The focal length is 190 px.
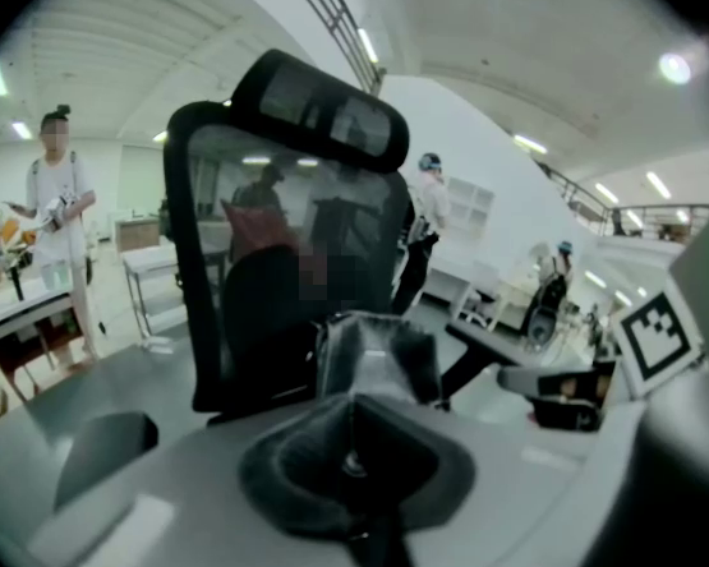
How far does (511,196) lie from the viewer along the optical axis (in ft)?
6.996

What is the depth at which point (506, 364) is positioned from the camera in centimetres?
29.7

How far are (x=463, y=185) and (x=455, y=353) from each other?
2148 mm

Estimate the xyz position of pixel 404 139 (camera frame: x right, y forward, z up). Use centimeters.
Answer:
(10.8, 36.4, 31.3)

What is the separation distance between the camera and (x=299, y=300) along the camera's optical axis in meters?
0.339

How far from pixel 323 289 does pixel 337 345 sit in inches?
5.76

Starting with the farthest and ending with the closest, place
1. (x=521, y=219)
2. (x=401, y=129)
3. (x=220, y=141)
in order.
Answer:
1. (x=521, y=219)
2. (x=401, y=129)
3. (x=220, y=141)

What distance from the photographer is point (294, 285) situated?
1.082ft

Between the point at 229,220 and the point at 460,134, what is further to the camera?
the point at 460,134

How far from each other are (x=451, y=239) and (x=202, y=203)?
2777 mm

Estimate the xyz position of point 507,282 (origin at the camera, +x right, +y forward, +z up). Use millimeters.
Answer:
(2147, 2308, 44)

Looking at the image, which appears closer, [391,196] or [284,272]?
[284,272]

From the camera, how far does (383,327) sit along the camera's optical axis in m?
0.326

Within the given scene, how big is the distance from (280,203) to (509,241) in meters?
3.036

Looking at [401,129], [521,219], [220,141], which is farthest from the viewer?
[521,219]

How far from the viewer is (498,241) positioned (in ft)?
7.568

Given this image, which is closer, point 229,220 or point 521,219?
point 229,220

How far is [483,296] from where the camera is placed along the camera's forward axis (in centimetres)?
234.3

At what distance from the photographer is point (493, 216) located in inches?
88.93

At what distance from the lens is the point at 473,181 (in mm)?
2244

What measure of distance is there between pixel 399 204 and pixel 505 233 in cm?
270.1

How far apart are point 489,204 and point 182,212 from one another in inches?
120.22

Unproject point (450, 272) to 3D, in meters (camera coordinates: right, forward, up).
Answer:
(1.269, 2.417, 0.157)
